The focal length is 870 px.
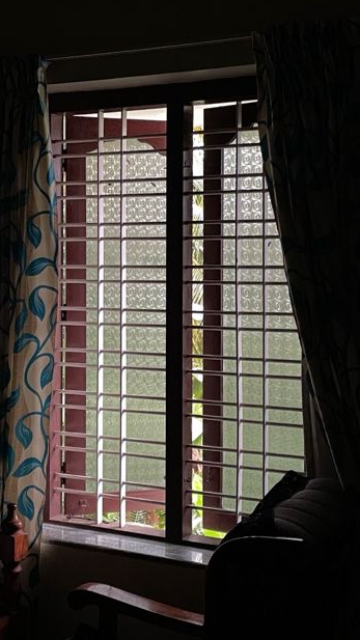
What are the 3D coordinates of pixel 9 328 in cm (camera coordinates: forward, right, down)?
(292, -58, 3)

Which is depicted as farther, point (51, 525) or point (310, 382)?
point (51, 525)

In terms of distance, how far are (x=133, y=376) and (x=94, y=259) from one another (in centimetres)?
46

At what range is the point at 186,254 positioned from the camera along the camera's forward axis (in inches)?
115

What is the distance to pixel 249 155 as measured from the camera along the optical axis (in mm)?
2803

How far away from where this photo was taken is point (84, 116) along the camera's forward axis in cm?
312

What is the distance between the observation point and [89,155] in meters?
3.04

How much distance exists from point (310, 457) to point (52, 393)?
957 mm

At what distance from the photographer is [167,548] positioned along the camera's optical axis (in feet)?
9.51

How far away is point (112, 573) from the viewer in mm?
2916

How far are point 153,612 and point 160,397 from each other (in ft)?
2.45

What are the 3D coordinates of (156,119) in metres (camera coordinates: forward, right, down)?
(3.03, -0.08, -0.71)

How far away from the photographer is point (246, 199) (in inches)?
111

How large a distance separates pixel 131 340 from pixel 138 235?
37cm

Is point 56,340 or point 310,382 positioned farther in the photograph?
point 56,340

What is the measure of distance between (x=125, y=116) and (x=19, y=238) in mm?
572

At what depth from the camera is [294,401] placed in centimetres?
279

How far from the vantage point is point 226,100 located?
2.83 metres

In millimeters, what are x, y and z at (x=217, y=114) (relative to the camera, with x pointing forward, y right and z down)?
(2906, 126, -696)

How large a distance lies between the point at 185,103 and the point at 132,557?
152cm
